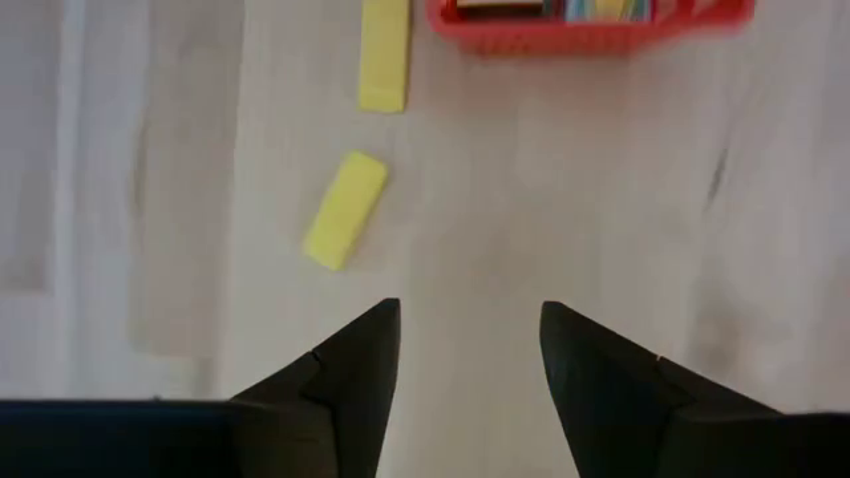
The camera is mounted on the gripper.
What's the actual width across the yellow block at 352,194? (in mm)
about 22 mm
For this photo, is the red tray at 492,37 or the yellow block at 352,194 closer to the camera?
the red tray
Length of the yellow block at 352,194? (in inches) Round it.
about 2 in
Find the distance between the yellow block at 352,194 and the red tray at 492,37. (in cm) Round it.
about 9 cm
